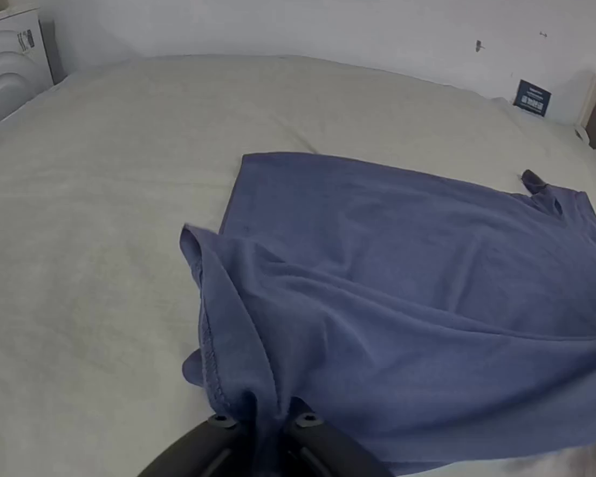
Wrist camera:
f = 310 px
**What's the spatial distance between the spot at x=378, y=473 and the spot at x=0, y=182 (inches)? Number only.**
22.3

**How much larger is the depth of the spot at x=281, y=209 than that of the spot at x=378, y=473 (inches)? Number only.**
9.0

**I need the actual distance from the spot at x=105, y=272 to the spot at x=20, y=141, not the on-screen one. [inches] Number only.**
18.1

